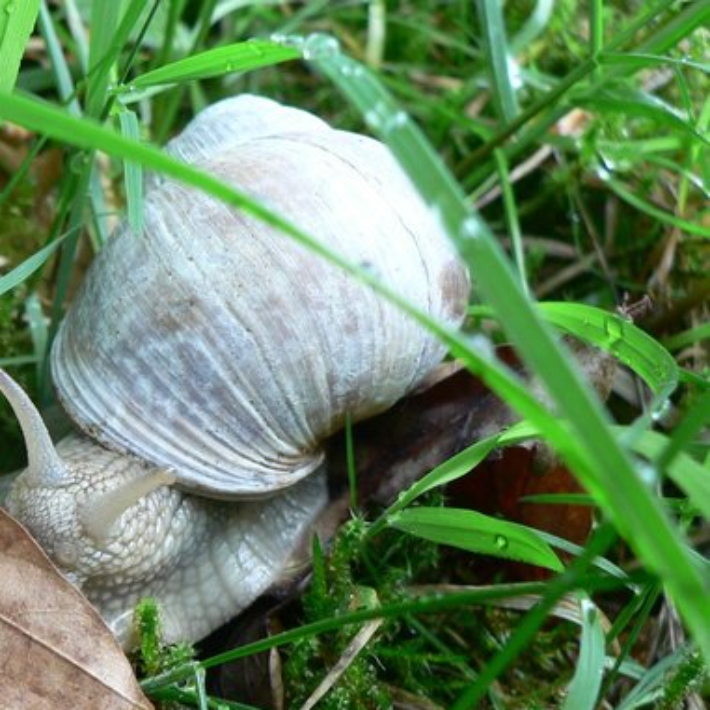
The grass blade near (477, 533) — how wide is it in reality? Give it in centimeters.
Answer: 0.3 cm.
